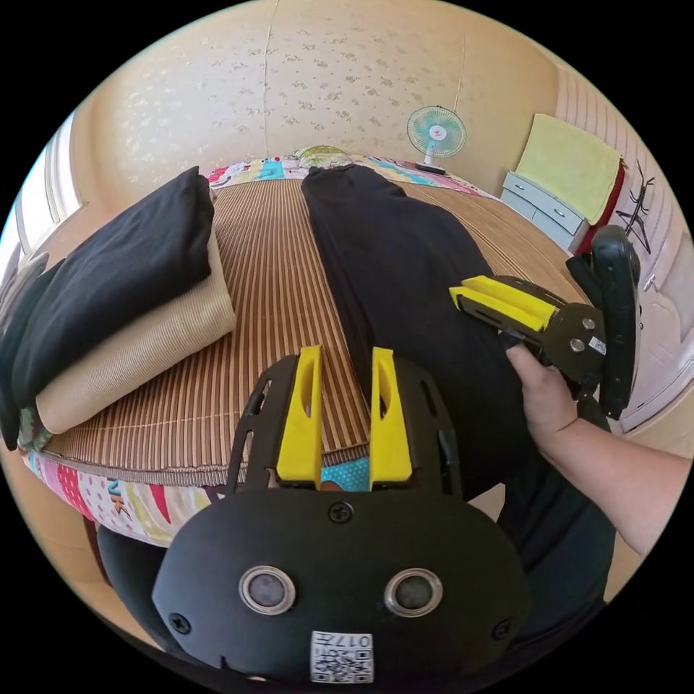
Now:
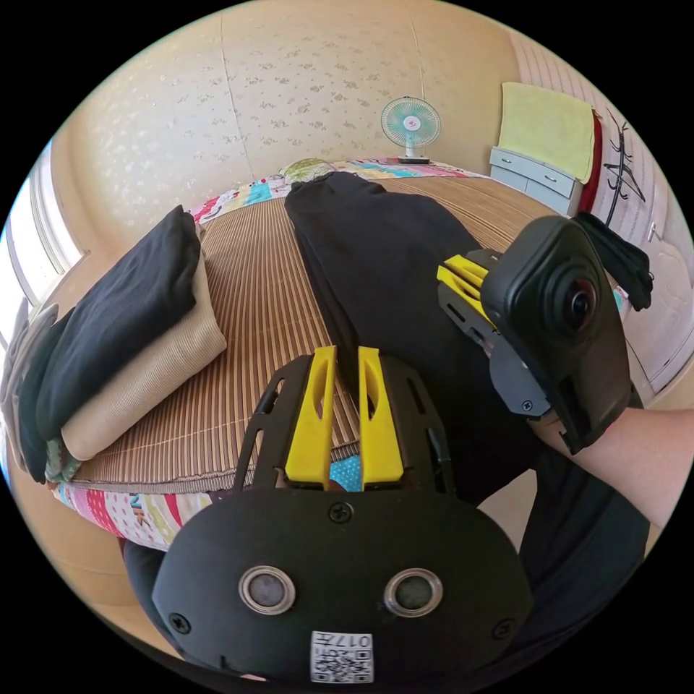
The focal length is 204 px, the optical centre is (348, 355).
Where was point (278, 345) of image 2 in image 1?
[290, 334]
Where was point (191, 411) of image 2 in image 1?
[187, 394]
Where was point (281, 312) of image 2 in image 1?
[294, 299]
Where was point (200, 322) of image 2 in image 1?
[212, 296]
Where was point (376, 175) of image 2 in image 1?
[392, 176]
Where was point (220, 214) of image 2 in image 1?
[229, 184]
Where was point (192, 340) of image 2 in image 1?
[200, 315]
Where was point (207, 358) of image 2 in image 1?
[212, 338]
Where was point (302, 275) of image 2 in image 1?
[317, 264]
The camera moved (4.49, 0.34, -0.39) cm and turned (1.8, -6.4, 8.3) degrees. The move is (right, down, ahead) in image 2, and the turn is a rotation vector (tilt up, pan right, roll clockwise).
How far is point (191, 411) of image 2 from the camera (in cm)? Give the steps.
Match in image 1: (187, 394)
Lens distortion: too large to triangulate
Depth ≈ 20.5 cm
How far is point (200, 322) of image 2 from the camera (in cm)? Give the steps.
Match in image 1: (212, 296)
Lens distortion: too large to triangulate
Depth ≈ 20.0 cm
